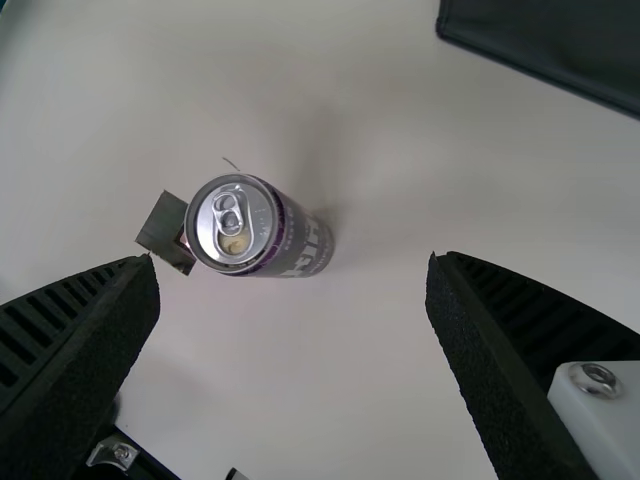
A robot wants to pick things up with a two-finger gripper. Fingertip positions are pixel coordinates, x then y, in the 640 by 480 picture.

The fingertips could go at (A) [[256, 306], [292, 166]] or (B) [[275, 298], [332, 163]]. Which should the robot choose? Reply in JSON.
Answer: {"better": "A", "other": "slips"}

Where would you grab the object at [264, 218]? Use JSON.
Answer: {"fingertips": [[233, 291], [273, 169]]}

